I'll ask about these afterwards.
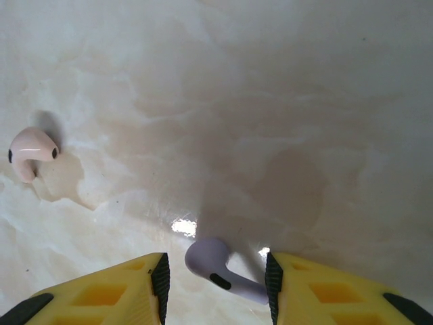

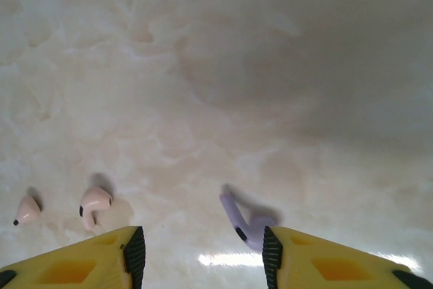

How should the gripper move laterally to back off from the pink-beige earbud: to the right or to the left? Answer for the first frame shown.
right
